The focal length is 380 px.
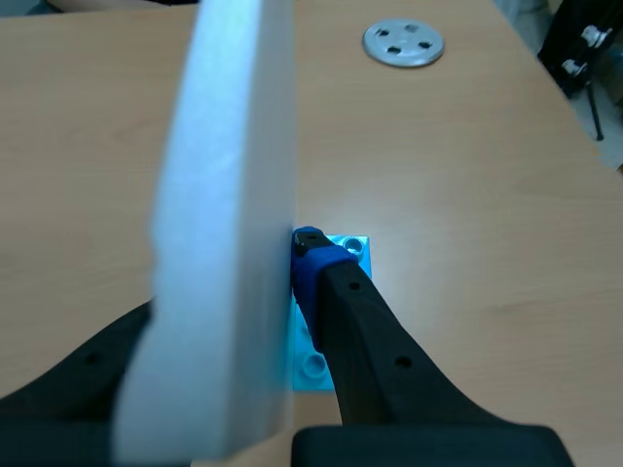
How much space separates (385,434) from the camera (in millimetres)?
47

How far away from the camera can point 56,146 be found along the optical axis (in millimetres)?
303

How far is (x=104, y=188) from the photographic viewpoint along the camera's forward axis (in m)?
0.28

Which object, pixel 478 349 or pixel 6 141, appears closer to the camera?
pixel 478 349

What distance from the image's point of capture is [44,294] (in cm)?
23.5

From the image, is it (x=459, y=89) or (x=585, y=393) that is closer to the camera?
(x=585, y=393)

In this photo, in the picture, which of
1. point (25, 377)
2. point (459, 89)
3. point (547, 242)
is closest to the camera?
point (25, 377)

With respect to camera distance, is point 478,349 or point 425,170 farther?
point 425,170

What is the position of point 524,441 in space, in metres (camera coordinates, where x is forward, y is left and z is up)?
(0.048, -0.026, -0.027)

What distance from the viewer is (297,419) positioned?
204 mm

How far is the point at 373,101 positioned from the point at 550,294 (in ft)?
0.70

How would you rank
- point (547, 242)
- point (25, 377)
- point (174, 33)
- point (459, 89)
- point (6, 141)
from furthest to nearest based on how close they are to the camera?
point (174, 33) > point (459, 89) > point (6, 141) > point (547, 242) > point (25, 377)

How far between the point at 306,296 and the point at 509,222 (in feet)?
0.74

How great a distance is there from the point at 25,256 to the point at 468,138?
1.135ft

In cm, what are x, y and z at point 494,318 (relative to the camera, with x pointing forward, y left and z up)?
(24.0, -11.2, -5.5)

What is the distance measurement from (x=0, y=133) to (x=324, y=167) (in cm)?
26.7

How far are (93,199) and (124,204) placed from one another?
0.02m

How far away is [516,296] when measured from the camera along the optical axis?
24.9cm

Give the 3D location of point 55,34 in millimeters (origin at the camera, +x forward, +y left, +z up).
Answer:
(385, 268, 203)

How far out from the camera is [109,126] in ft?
1.04

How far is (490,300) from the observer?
0.25m

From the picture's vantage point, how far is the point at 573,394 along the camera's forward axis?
0.22 meters

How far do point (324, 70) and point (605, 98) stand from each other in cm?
154.9
